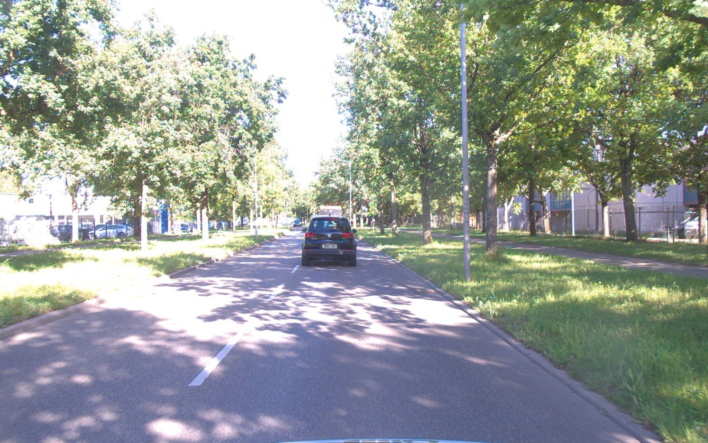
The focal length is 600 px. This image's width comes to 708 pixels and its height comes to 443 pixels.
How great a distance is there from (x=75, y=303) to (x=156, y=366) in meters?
5.53

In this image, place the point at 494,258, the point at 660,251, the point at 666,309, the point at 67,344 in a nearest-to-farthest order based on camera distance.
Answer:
1. the point at 67,344
2. the point at 666,309
3. the point at 494,258
4. the point at 660,251

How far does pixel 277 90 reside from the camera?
35.9 m

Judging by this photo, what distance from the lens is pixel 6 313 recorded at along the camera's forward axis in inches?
377

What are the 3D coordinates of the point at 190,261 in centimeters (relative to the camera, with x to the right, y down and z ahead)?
(-605, 149, 2127)

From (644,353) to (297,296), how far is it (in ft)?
24.7

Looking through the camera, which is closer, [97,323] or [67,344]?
[67,344]

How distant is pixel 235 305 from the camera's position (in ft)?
36.3

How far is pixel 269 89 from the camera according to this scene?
35.9 meters

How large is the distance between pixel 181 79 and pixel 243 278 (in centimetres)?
1143

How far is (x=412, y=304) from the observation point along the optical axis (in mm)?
10965

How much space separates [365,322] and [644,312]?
4025mm

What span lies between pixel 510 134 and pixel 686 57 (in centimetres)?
848

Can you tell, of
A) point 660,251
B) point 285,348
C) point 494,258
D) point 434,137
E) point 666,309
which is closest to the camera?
point 285,348

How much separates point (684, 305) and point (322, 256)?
463 inches

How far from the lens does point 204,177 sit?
36580mm

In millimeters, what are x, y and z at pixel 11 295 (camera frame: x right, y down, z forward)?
(-6807, 1450, 11626)

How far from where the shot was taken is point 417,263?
19.0m

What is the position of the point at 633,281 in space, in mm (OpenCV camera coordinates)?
(5640, 1251, 12259)

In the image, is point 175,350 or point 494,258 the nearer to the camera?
point 175,350

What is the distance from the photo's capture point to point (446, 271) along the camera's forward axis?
15.8 meters

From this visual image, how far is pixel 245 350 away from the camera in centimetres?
709

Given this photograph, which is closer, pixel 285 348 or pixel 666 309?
pixel 285 348
